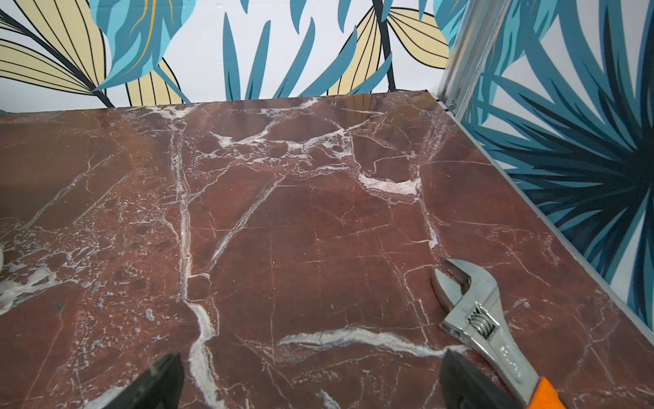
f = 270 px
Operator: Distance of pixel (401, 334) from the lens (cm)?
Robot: Approx. 18.7 cm
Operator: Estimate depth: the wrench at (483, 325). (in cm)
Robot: Approx. 18.3 cm
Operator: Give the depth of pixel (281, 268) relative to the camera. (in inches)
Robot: Approx. 8.4 in
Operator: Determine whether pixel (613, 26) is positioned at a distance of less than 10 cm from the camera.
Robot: No
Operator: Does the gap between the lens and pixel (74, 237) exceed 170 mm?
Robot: Yes
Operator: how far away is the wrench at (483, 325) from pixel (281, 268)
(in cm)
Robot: Approx. 14.7 cm
